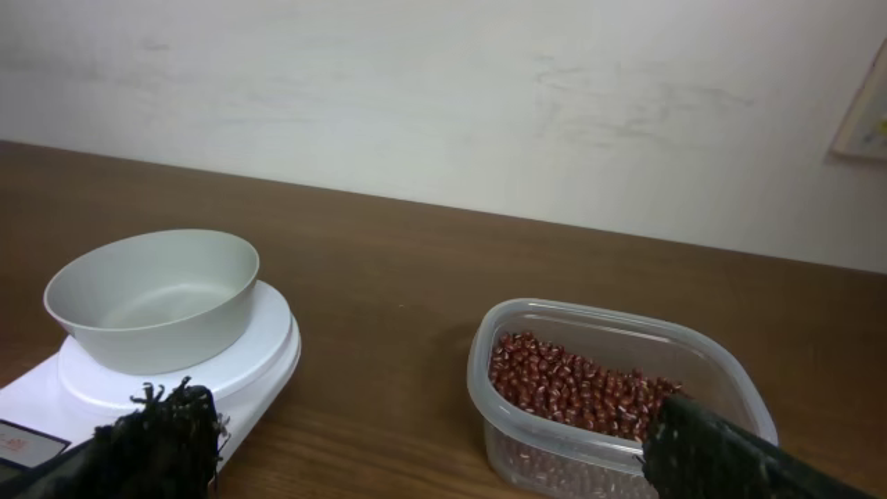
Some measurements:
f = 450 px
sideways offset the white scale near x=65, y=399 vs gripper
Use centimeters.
22.9 cm to the left
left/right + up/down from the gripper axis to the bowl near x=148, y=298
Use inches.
8.6 in to the left / 4.0 in down
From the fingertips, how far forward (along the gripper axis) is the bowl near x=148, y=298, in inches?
8.4 in
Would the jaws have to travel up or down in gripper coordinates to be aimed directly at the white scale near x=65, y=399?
down
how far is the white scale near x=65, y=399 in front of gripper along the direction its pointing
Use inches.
5.3 in
